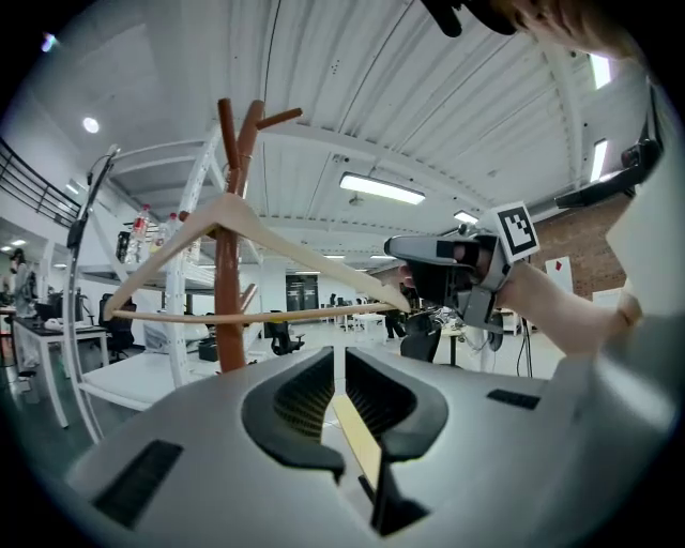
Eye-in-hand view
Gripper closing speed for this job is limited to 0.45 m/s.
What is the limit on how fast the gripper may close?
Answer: 0.45 m/s.
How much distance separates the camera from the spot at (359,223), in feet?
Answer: 11.8 feet
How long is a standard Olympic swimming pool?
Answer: 50 metres.
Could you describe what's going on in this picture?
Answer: A person wearing a device on their hand is beside a clothes hanger on a wooden stand, seen over a gripper with black fingers. Behind them is a large bright indoor space with desks, chairs and a white shelving unit. Long lights hang from a pale ribbed ceiling.
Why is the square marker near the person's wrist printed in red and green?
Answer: It's actually black and white.
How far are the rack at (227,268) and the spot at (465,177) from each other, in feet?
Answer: 10.5 feet
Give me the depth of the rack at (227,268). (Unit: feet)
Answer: 0.6 feet
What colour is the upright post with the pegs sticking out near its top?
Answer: The post is reddish brown.
